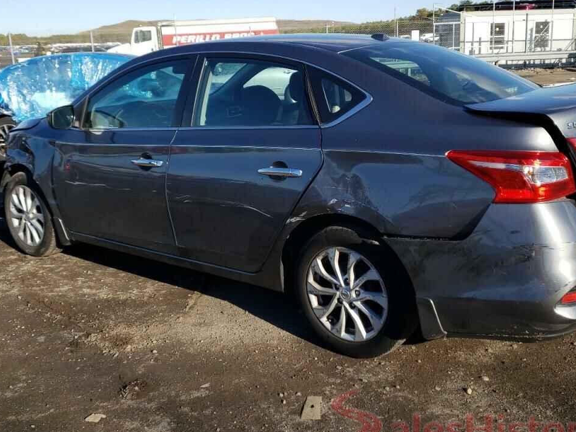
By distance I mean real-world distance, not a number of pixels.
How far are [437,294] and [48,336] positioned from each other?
246 centimetres

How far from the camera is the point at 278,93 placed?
3.67m

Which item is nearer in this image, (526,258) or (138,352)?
(526,258)

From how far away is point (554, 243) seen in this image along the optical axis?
9.07ft

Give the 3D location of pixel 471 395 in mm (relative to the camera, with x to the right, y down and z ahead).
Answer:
(894, 871, 3108)

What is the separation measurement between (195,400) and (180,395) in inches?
4.3

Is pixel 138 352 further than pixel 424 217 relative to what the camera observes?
Yes

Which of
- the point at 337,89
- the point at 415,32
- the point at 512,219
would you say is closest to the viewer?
the point at 512,219

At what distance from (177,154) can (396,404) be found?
6.47 feet

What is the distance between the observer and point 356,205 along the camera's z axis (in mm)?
3164

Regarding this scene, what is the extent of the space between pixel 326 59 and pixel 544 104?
3.87 ft

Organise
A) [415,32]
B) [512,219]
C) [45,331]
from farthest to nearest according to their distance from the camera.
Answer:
[415,32] > [45,331] > [512,219]

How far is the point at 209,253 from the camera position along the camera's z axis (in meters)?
3.96

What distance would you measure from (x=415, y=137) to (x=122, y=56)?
8299 mm

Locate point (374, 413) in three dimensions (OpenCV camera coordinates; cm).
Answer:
(40, 92, 301)

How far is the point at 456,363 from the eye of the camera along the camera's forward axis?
3417 mm

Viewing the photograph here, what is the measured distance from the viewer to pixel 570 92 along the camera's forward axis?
3385mm

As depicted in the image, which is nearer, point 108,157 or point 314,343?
point 314,343

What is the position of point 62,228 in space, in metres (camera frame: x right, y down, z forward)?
(-1.76, 0.10, 5.04)

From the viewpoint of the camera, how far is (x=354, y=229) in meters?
3.25

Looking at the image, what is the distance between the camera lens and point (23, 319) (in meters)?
4.32

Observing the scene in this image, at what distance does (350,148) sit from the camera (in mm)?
3193

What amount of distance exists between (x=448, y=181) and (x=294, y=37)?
1.66 m
